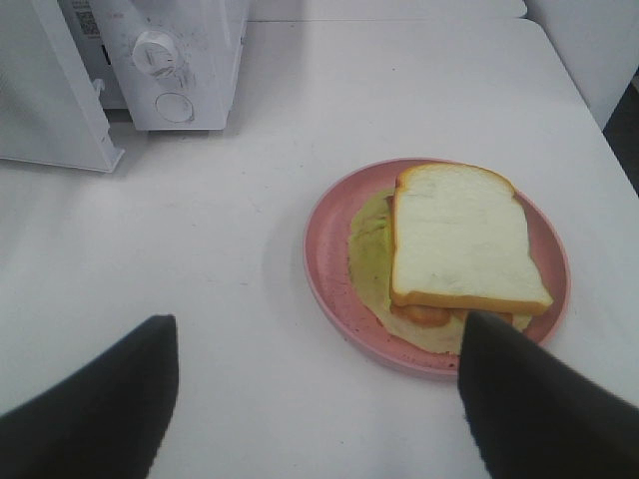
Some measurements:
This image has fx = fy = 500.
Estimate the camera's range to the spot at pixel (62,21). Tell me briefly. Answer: Around 15.6 in.
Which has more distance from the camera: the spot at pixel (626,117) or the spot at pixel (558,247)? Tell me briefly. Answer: The spot at pixel (626,117), I'd say.
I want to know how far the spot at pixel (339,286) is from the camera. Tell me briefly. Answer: 16.1 in from the camera.
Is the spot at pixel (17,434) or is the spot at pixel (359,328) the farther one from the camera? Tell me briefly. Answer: That would be the spot at pixel (359,328).
